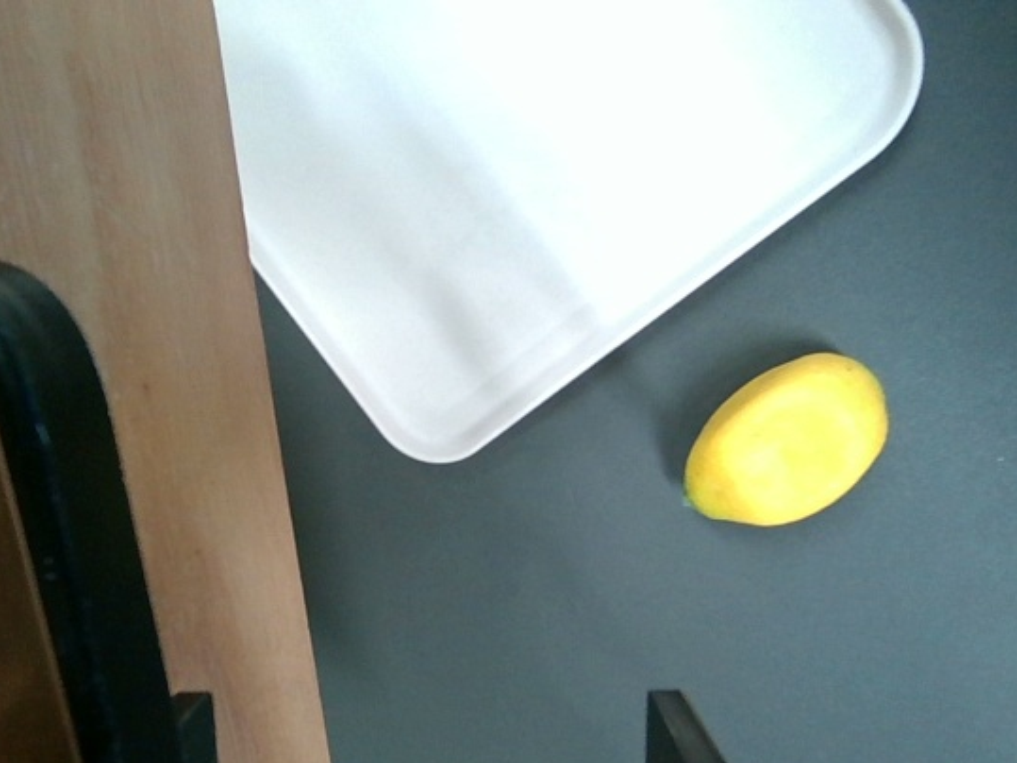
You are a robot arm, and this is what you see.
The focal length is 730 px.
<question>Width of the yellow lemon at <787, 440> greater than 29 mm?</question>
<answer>yep</answer>
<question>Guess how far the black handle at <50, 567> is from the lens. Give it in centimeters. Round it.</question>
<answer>8 cm</answer>
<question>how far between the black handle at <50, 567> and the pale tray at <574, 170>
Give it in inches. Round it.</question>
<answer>11 in</answer>
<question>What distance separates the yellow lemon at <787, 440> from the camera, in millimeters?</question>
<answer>276 mm</answer>
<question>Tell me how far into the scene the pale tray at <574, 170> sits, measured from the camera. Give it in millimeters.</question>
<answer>307 mm</answer>
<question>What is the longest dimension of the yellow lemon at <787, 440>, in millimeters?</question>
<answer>80 mm</answer>
